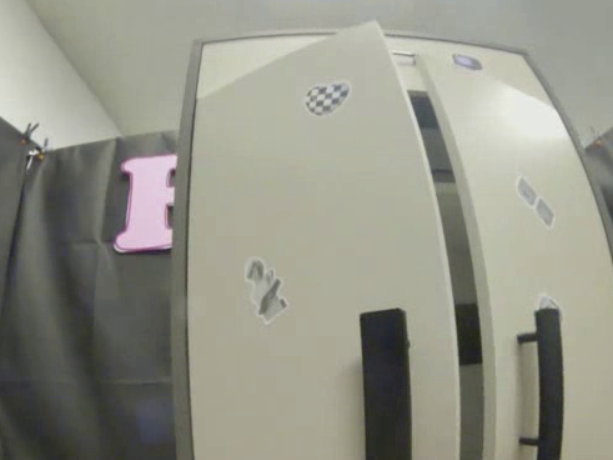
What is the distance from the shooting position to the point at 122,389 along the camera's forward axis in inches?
41.89

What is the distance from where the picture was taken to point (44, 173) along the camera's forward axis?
1514 millimetres

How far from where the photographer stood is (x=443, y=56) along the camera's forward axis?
0.662 metres

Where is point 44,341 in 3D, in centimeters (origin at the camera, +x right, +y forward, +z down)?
(-90.4, 111.2, 39.3)

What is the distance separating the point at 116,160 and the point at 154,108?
87.52 inches

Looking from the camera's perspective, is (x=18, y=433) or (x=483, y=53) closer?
(x=483, y=53)

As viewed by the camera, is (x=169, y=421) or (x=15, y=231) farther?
(x=15, y=231)

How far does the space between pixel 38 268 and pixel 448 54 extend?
1.493m

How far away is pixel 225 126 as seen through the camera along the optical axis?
1.776 feet

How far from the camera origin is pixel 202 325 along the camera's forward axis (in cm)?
43.2

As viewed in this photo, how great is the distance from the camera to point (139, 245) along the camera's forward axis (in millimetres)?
1338

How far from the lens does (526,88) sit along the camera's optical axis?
25.15 inches

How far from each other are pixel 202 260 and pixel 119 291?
945 mm

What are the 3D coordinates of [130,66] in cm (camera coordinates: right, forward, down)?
(-140.9, 292.3, -165.5)

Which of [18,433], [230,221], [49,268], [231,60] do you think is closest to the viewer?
[230,221]

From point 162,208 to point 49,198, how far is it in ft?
1.807

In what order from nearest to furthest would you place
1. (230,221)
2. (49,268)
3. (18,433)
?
(230,221) < (18,433) < (49,268)

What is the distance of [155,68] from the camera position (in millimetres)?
2990

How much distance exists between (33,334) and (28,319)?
0.071 meters

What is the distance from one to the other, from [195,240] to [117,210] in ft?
3.603

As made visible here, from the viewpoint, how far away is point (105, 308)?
120.5 centimetres

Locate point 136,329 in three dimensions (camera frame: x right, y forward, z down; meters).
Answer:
(-0.552, 1.174, 0.349)

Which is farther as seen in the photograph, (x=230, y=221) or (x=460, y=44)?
(x=460, y=44)
